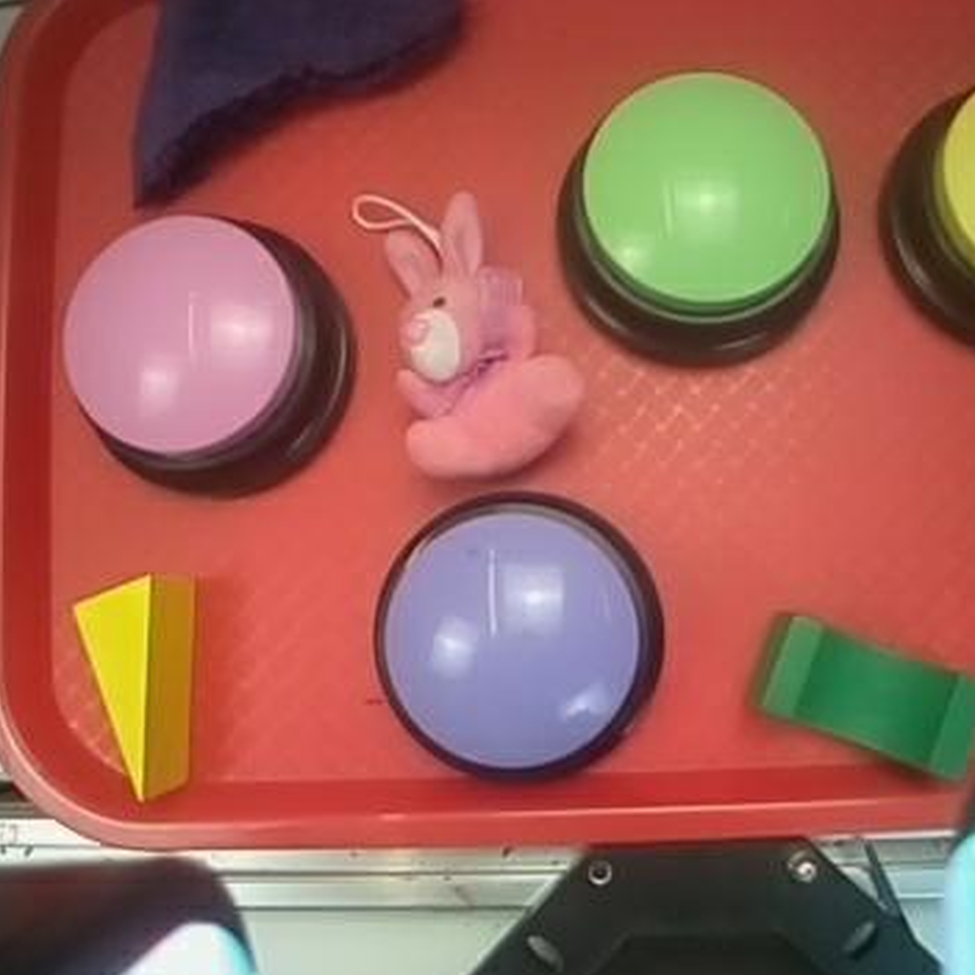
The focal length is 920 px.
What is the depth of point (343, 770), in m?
0.281
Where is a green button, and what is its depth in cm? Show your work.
Position in the image: (706, 195)
Endpoints: (585, 202), (829, 182)
Size in the image = sqrt((829 - 585)^2 + (202 - 182)^2) = 245 px
Real size ≈ 6.9 cm
Distance = focal length * real size / size in the image = 920 * 6.9 / 245 = 25.9 cm
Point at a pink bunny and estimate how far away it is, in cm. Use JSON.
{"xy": [493, 404], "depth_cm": 25.6}
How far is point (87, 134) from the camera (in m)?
0.290
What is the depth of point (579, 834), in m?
0.271
